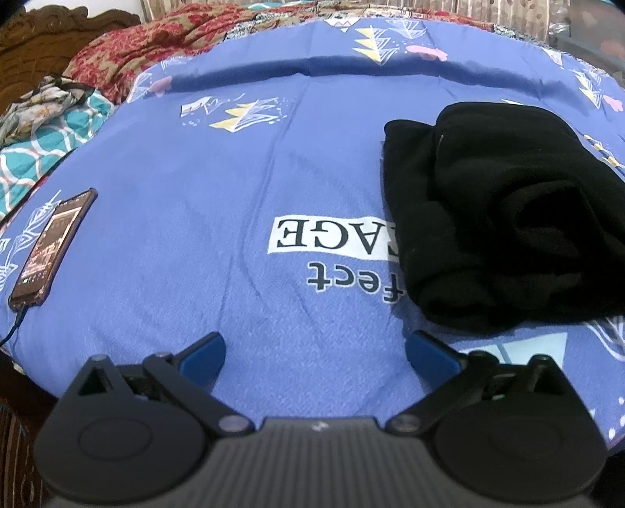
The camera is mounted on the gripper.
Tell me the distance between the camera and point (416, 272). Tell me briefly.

Estimated at 13.1 cm.

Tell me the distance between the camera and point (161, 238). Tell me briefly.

Estimated at 19.1 cm.

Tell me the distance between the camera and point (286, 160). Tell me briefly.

Estimated at 24.2 cm.

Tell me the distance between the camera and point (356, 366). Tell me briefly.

Estimated at 12.2 cm.

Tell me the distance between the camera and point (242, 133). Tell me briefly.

Estimated at 29.1 cm.

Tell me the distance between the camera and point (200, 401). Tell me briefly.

Estimated at 6.6 cm.

